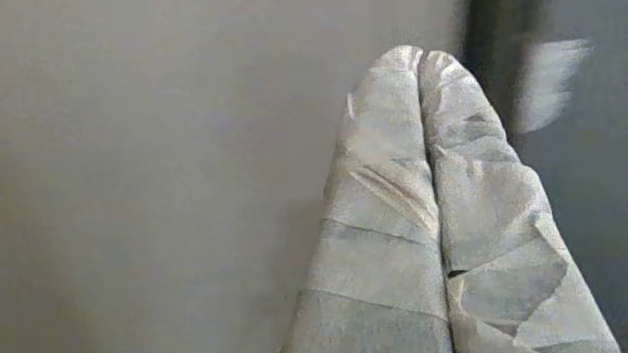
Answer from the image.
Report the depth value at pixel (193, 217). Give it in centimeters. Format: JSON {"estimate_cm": 67}
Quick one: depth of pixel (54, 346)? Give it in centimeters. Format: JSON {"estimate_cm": 77}
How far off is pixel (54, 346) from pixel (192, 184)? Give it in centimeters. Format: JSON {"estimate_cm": 28}
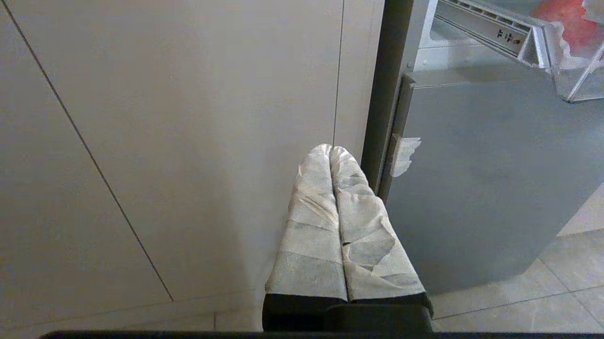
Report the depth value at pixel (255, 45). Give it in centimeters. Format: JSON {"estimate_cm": 47}
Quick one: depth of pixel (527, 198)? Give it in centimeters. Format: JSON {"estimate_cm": 75}
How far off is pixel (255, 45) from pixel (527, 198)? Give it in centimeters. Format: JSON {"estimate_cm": 73}
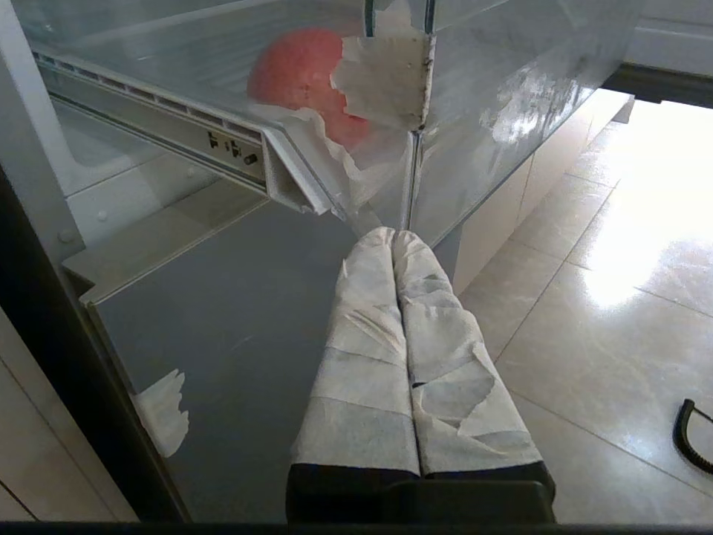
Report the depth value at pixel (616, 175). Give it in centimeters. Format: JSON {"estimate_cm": 206}
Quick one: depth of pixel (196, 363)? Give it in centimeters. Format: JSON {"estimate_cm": 42}
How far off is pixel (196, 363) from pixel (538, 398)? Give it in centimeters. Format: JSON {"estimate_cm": 104}
